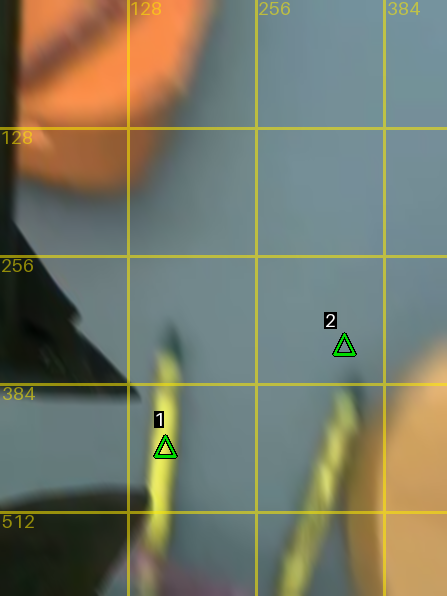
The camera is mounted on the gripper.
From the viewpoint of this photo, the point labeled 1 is 18.8 cm away.
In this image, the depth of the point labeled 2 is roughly 21.3 cm.
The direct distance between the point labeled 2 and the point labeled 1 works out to 7.9 cm.
